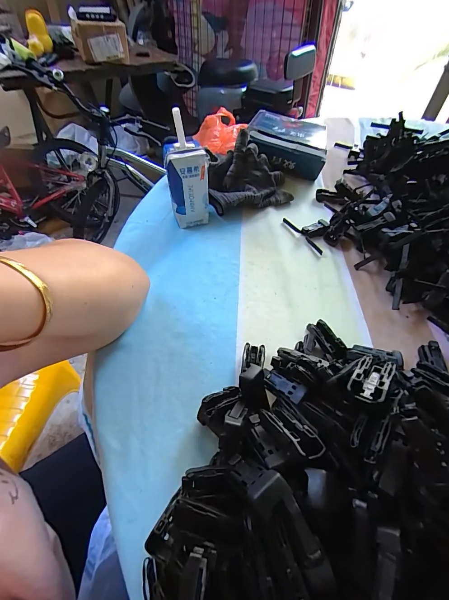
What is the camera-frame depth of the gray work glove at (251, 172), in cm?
44.8
